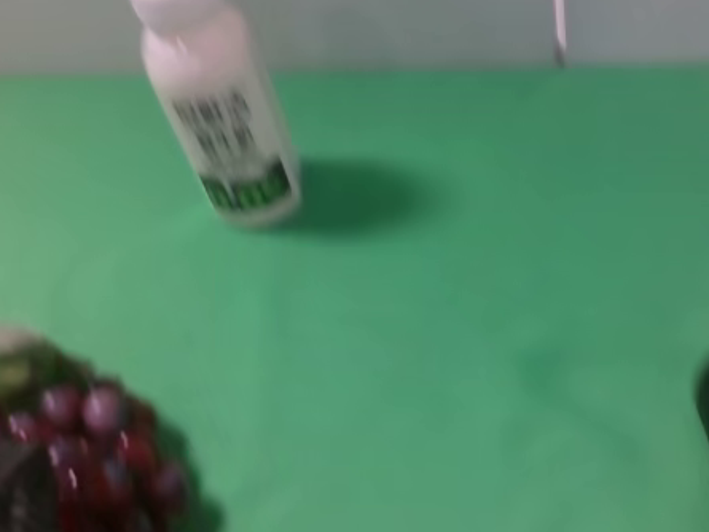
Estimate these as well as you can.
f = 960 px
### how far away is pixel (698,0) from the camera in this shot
0.483 metres

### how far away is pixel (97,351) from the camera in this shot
0.449 metres

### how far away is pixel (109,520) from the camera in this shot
0.350 metres

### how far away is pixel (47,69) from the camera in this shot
0.610 metres

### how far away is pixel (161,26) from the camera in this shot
0.384 metres

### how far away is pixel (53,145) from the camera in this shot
0.560 metres

